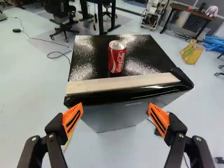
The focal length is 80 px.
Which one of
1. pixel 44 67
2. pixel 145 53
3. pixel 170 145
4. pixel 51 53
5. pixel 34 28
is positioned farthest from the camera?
pixel 34 28

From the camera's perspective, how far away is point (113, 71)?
322 mm

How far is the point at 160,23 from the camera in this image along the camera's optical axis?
2.72m

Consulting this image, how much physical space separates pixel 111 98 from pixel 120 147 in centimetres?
80.3

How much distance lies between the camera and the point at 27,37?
1.85 metres

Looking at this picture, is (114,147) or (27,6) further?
(27,6)

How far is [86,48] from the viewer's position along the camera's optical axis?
41.5cm

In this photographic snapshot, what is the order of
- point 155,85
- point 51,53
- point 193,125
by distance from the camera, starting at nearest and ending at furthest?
point 155,85 < point 193,125 < point 51,53

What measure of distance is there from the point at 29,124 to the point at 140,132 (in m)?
1.23

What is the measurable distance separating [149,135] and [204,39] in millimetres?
3174

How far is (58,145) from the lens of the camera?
0.09 meters

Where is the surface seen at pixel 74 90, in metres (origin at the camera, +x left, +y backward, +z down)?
(0.136, -0.279, 0.013)

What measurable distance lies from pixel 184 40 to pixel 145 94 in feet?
10.39

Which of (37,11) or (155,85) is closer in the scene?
(155,85)

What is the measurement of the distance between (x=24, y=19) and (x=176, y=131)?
4.23m

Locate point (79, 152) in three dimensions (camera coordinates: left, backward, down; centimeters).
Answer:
(34.9, -79.4, 63.0)

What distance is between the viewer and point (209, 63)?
73.35 inches

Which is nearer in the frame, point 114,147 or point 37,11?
point 114,147

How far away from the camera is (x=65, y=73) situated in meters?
1.33

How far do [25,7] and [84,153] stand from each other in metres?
5.52

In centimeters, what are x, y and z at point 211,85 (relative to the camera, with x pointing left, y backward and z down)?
(-174.9, -147.2, -3.1)

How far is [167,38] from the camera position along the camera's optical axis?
234.8 centimetres

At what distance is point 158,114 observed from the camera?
5.56 inches
